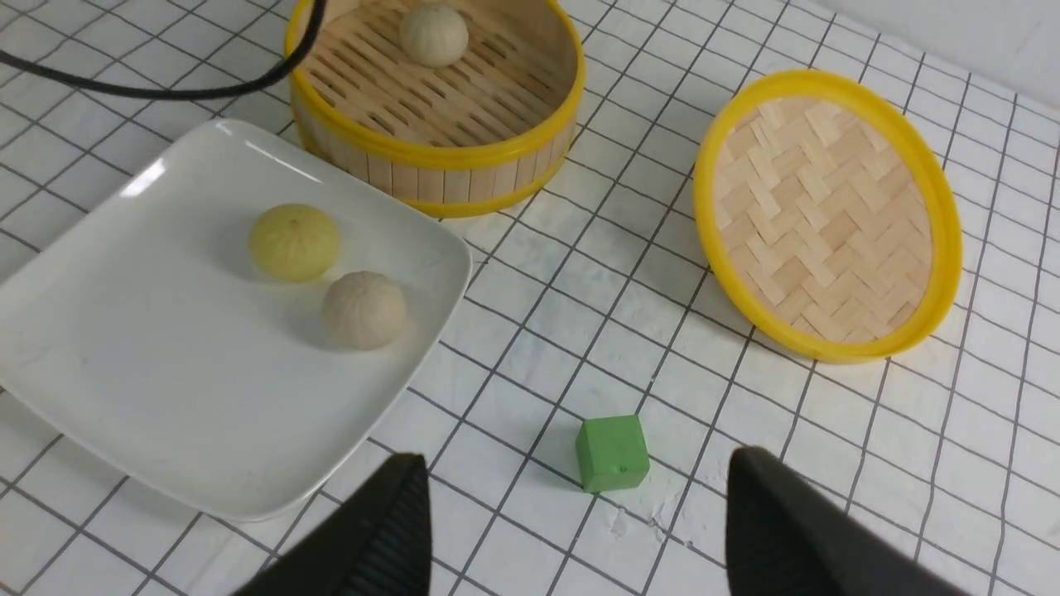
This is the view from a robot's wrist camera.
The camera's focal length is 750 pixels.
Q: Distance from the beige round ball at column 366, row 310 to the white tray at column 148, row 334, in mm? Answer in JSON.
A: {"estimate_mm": 139}
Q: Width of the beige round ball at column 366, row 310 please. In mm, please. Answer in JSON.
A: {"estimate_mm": 51}
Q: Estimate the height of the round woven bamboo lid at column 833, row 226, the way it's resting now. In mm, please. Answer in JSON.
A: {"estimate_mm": 73}
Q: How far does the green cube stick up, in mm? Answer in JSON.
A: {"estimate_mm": 37}
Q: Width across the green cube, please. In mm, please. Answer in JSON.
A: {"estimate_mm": 41}
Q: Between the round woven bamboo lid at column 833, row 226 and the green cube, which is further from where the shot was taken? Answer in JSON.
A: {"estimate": "round woven bamboo lid"}
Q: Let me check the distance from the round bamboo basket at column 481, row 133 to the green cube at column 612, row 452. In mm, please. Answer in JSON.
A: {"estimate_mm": 273}
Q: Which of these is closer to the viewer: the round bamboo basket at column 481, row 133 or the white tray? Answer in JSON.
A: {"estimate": "white tray"}
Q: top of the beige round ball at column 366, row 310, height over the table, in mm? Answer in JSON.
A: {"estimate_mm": 44}
